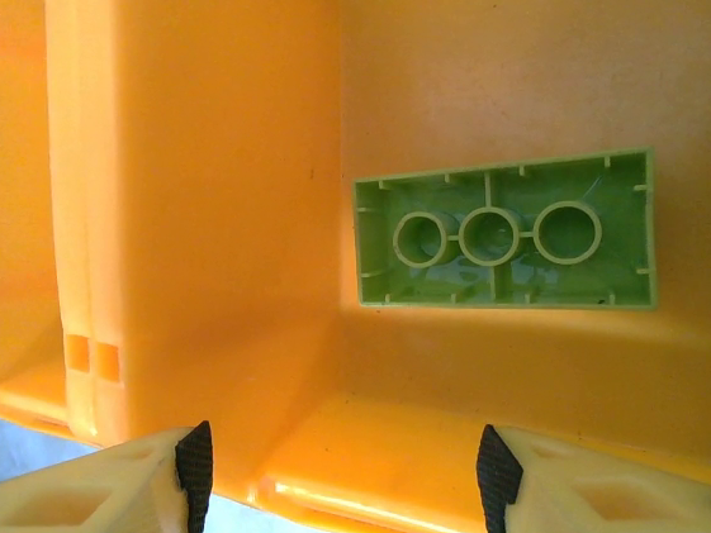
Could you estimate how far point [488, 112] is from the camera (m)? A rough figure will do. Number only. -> 0.13
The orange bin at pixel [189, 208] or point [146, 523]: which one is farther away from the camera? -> orange bin at pixel [189, 208]
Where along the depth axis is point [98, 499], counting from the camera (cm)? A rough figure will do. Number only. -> 7
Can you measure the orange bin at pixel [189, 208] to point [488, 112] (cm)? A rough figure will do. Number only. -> 8
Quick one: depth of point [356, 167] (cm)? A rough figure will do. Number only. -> 15
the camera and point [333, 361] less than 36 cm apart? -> Yes
